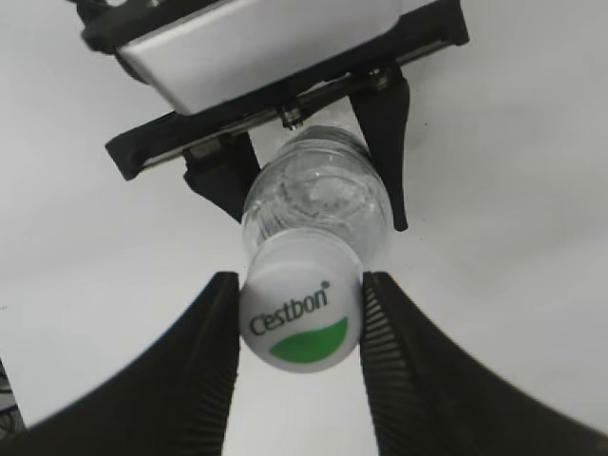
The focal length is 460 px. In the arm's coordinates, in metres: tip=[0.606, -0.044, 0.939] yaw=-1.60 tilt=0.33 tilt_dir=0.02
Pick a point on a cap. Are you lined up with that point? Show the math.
Cap: pixel (301, 316)
Spot straight below the gripper: (301, 308)
Offset right in the image ≈ 0.000 m
Offset up in the image ≈ 0.004 m
Image right, in the arm's axes = (cos(yaw), sin(yaw)) = (cos(-1.60), sin(-1.60)) = (-0.029, -1.000)
Image up, in the arm's axes = (-sin(yaw), cos(yaw)) = (1.000, -0.029)
Move = offset right × image right + offset up × image up = 0.000 × (-0.029, -1.000) + 0.004 × (1.000, -0.029) = (0.004, 0.000) m
New position = tip + move = (0.606, -0.044) + (0.004, 0.000) = (0.610, -0.044) m
Distance to move = √(0.004² + 0.000²) = 0.004 m
Lined up (within 0.02 m)? 0.004 < 0.02, so yes
